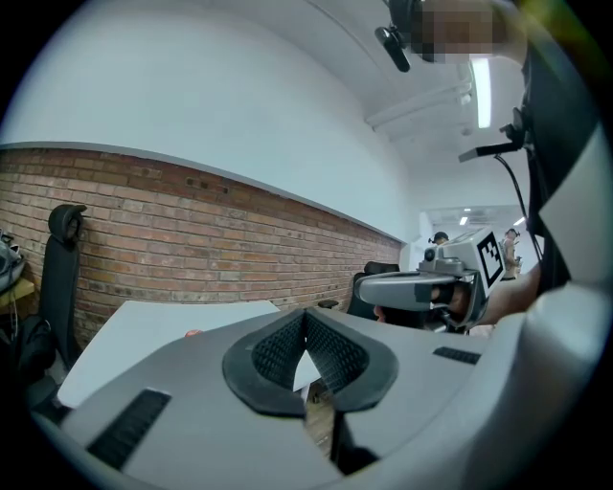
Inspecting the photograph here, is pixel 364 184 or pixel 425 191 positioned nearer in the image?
pixel 364 184

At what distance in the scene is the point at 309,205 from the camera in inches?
38.61

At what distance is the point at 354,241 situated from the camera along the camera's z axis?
1.46 metres

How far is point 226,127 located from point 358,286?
33.14 inches

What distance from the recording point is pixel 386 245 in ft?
6.73

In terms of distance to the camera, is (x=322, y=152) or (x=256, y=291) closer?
(x=256, y=291)

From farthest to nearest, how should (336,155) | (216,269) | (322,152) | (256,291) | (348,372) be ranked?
1. (336,155)
2. (322,152)
3. (256,291)
4. (216,269)
5. (348,372)

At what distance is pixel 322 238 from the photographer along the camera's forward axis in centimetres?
115.5

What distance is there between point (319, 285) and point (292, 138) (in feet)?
3.57

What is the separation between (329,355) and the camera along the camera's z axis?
0.08m

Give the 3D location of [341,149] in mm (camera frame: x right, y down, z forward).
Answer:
(296, -788, 1075)

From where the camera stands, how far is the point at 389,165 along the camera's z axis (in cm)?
178.3

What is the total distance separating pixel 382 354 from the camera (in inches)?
2.04

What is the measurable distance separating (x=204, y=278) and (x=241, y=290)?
0.709 ft

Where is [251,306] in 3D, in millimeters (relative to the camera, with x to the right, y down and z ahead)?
(-305, 356, 740)

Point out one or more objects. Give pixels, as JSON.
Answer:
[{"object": "apple", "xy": [192, 333]}, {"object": "table", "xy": [145, 330]}]

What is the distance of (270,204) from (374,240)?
1.45 m

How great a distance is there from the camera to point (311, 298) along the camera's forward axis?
111.0 centimetres
